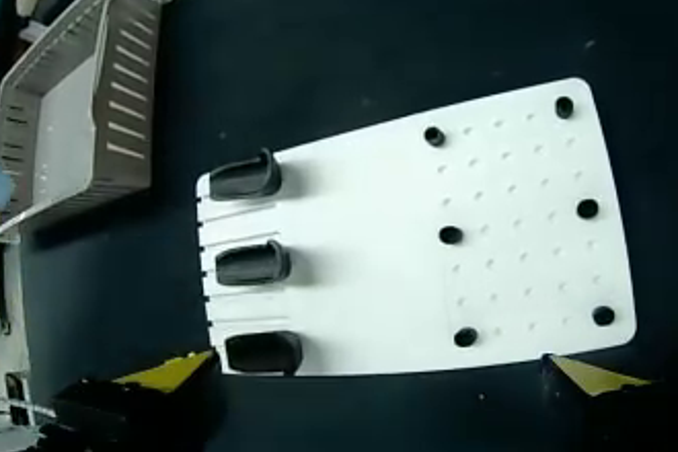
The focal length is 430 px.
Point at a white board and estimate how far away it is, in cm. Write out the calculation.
Location: (413, 229)
Endpoints: (389, 121), (431, 370)
Apparent span = √((431 - 389)² + (370 - 121)²) = 253 px
Real span ≈ 16.0 cm
Depth = focal length · real span / apparent span = 430 · 16.0 / 253 = 27.2 cm
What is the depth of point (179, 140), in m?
0.364
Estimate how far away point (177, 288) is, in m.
0.344
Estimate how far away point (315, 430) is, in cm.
28.0
